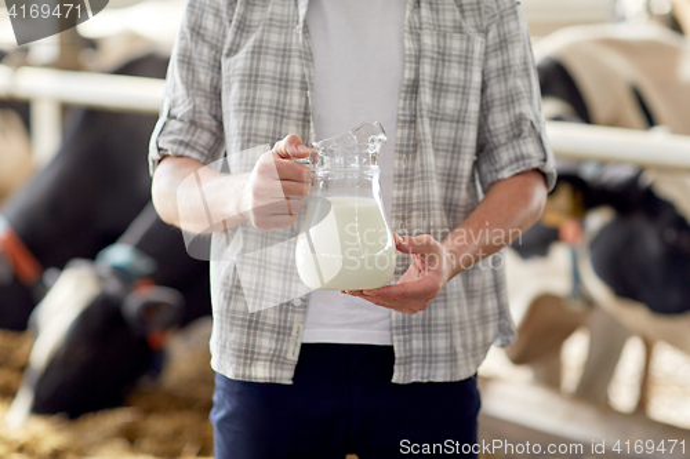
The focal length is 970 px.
Question: Measure how far the glass jug located at (345, 215) and the blue jeans located at (342, 410) are from each other. Roughly is fine. Tell me briefly.
Answer: 0.3 m or so.

Question: Actual length of the glass jug, please. Roughly is fine. Tell me briefly.
Answer: That's around 0.2 m.

Question: Camera distance of the blue jeans? Roughly is fine. Tell me briefly.
Answer: Maybe 1.4 m.

